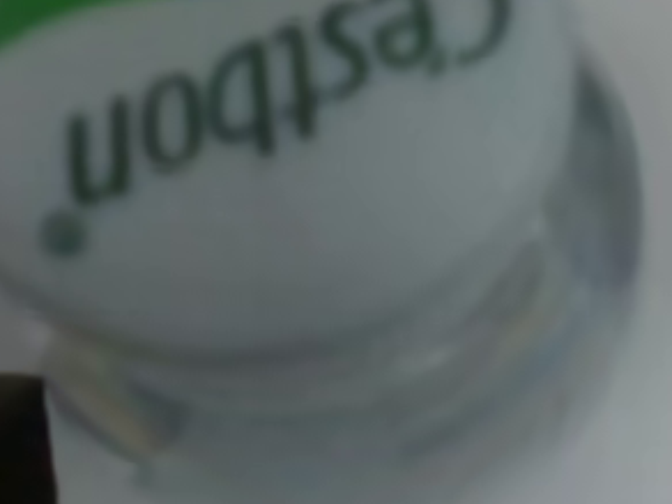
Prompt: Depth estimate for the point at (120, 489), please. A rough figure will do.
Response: roughly 21 centimetres

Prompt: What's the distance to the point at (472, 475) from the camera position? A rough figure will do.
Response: roughly 20 centimetres

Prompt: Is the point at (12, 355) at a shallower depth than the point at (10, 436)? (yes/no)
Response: no

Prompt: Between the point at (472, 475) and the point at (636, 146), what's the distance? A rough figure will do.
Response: roughly 6 centimetres

